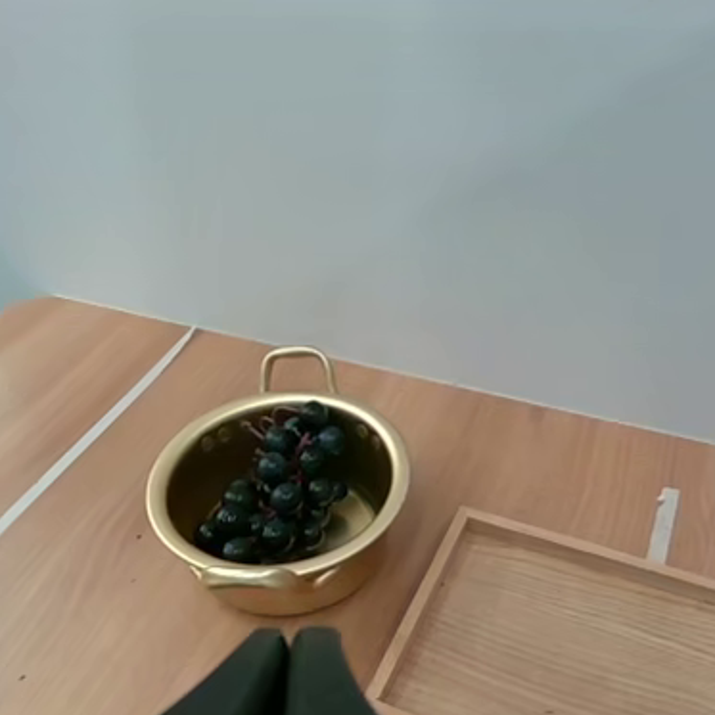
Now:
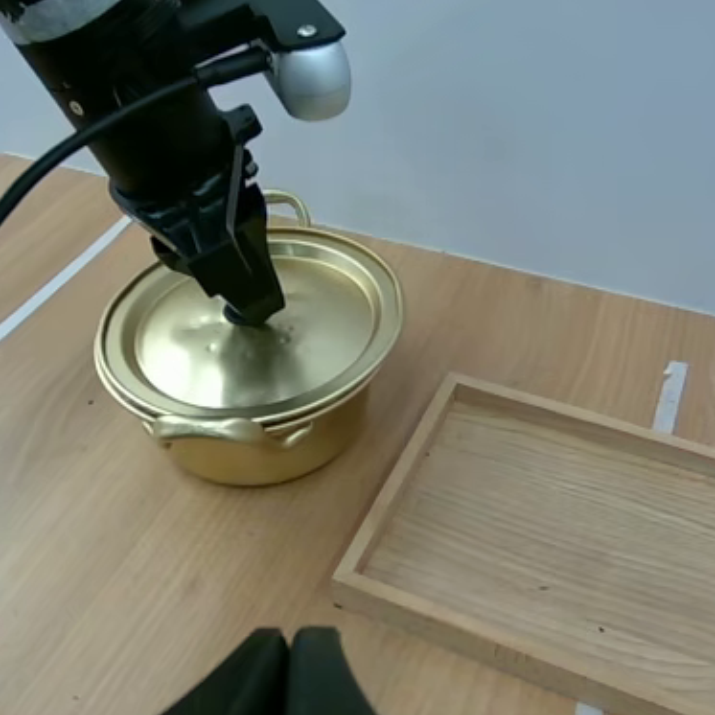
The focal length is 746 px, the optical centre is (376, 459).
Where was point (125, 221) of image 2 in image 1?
[167, 359]
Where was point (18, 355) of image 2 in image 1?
[73, 491]
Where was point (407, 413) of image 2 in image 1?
[423, 542]
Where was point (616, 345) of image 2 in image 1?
[613, 473]
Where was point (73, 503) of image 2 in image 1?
[125, 633]
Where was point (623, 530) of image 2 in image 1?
[622, 654]
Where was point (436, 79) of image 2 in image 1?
[442, 245]
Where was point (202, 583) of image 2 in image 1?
hidden
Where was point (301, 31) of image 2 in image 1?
moved
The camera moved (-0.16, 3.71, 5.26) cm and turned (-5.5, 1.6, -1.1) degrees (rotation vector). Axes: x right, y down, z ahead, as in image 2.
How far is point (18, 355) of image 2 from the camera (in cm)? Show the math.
In image 1: (73, 491)
Lens distortion: small
Corrected for the turn = (73, 491) rotated by (5.5, -1.6, 1.1) degrees = (48, 413)
Shift in y = 413 − 355 = 58 px
Pixels from centre = 413 − 459 = -46 px
Depth = (focal length × move down − pixels from centre × move ahead) ÷ shift = (746 × 3.71 − (-46) × 5.26) ÷ 58 = (2767.66 − (-241.96)) ÷ 58 = 3009.62 ÷ 58 = 51.9 cm
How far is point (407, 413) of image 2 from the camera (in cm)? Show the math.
In image 1: (423, 542)
Lens distortion: small
Corrected for the turn = (423, 542) rotated by (5.5, -1.6, 1.1) degrees = (401, 471)
Shift in y = 471 − 413 = 58 px
Pixels from centre = 471 − 459 = 12 px
Depth = (focal length × move down − pixels from centre × move ahead) ÷ shift = (746 × 3.71 − 12 × 5.26) ÷ 58 = (2767.66 − 63.12) ÷ 58 = 2704.54 ÷ 58 = 46.6 cm
